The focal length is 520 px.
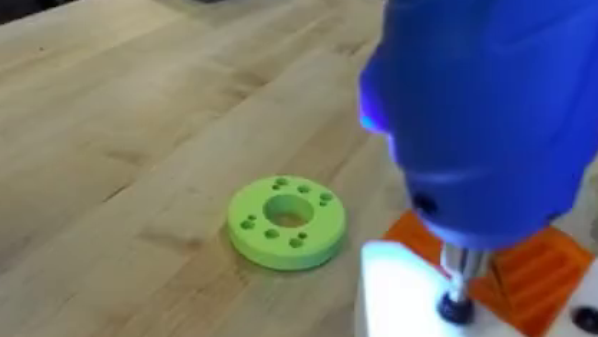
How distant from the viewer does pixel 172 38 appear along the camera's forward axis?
66.0 cm

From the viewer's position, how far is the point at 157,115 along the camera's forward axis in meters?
0.516

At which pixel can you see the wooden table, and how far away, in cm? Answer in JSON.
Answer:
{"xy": [99, 108], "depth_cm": 51.9}

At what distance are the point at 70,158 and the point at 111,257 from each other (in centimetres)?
12.5

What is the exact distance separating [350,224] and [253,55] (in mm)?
310

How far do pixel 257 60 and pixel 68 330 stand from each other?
0.395 meters

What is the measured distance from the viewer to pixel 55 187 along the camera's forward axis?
1.382 feet

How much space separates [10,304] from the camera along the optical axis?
0.331 meters

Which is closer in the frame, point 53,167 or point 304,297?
point 304,297

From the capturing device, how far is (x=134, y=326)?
1.064 feet

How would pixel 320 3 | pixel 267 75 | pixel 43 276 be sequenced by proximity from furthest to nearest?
pixel 320 3
pixel 267 75
pixel 43 276

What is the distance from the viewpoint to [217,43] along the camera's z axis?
66.1 cm

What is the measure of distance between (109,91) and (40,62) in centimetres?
9.5

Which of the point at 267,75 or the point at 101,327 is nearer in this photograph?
the point at 101,327

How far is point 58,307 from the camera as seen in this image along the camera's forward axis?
1.086 ft

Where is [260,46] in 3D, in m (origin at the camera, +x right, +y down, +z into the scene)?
(-0.047, -0.152, 0.665)

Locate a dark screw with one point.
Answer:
[453,309]

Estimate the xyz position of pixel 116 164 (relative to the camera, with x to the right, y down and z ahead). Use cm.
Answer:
(-15.2, -0.3, 45.1)

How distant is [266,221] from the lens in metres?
0.380
